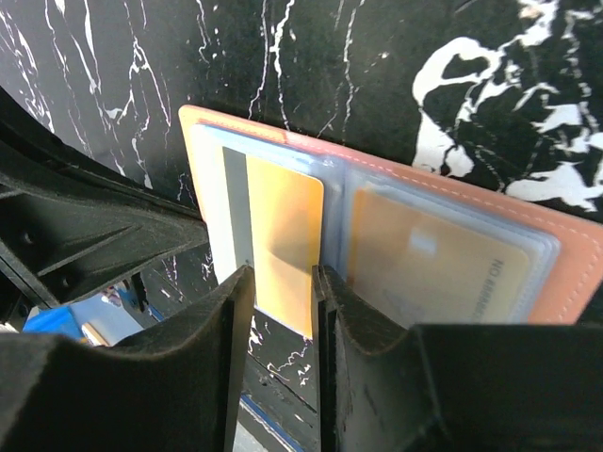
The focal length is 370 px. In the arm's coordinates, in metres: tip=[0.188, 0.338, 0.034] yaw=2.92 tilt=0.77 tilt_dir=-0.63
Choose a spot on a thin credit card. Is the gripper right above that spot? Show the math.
Thin credit card: pixel (421, 267)
Spot straight below the gripper: (298, 259)
Gap right in the picture: about 0.050 m
Gap up in the picture: about 0.021 m (as if seen from straight overhead; perspective puts the point's pixel below the landing spot)
Picture right, in the arm's axes = (cos(yaw), sin(yaw)) = (cos(2.92), sin(2.92)) = (-0.976, 0.220)
Picture up, in the arm's axes = (-sin(yaw), cos(yaw)) = (-0.220, -0.976)
Move = gap right * picture right + gap up * picture up = 0.050 * (-0.976, 0.220) + 0.021 * (-0.220, -0.976) = (-0.053, -0.009) m
Target = tip + move = (0.188, 0.338) + (-0.053, -0.009) = (0.135, 0.329) m
Distance to move = sqrt((-0.053)^2 + (-0.009)^2) = 0.054 m
Lined up (within 0.02 m)? 0.054 >= 0.02, so no
